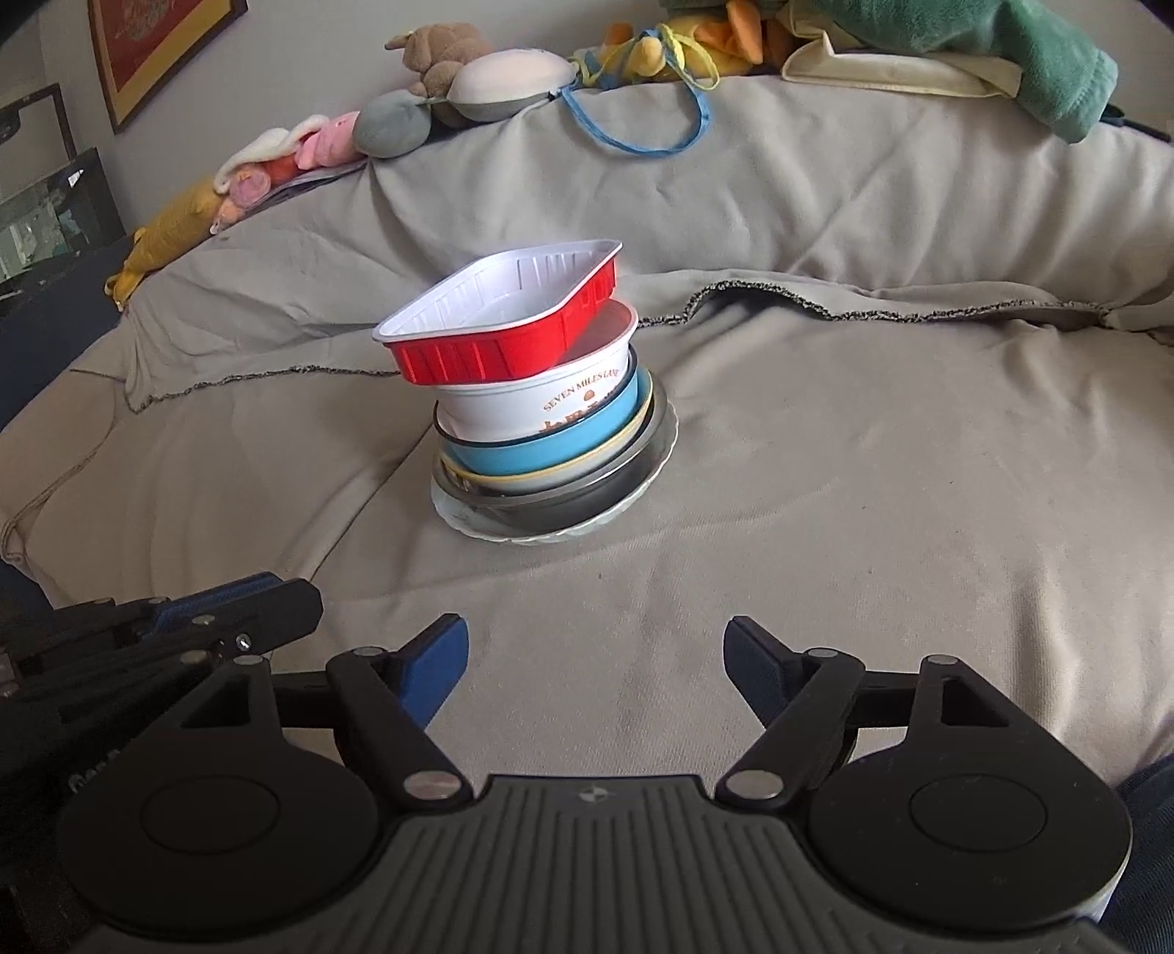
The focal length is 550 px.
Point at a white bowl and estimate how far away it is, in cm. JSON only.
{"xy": [532, 405], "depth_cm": 29.7}
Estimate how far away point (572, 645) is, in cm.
30.4
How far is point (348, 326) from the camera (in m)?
0.815
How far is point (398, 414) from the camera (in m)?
0.589
